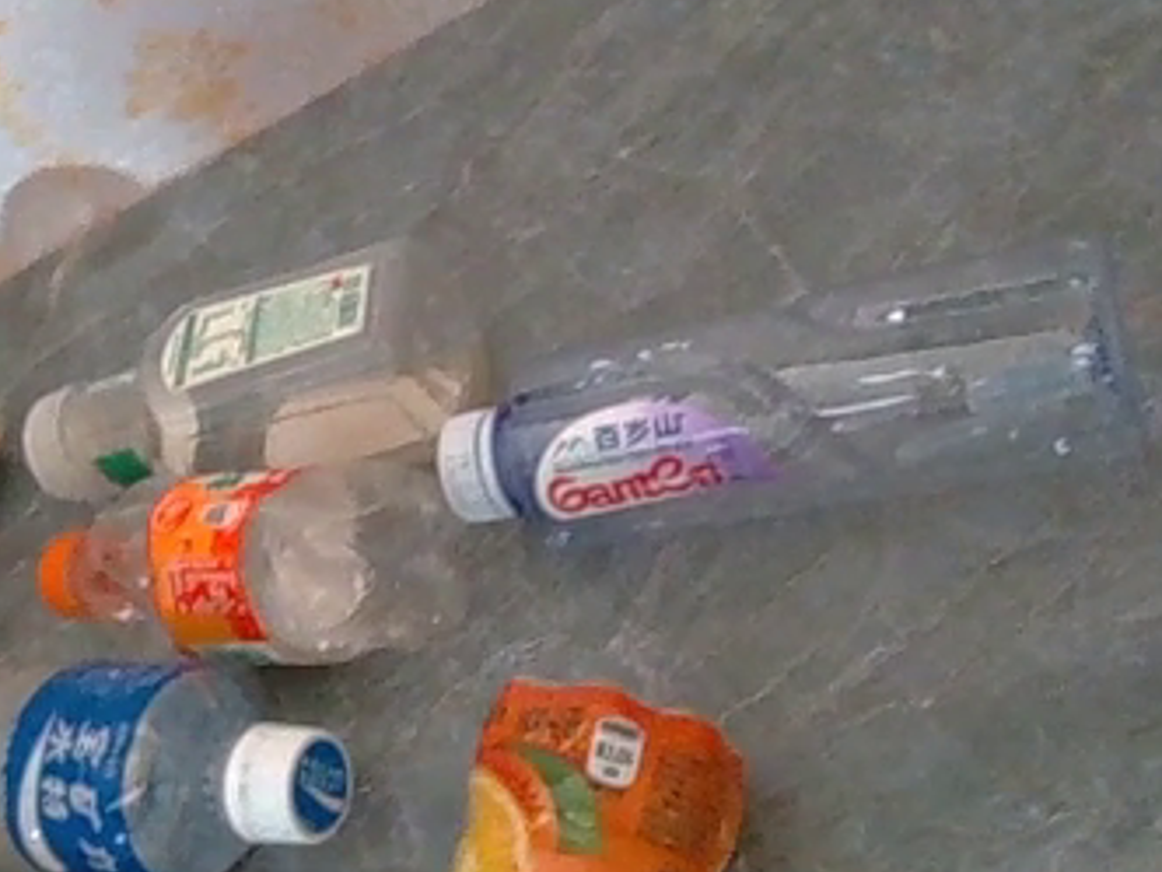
Please tell me whether the orange juice bottle at (x=603, y=796) or the purple label at (x=635, y=453) is farther from the camera.
the purple label
What's the grasp width for the purple label at (x=635, y=453)? No need to be exact.
about 1 in
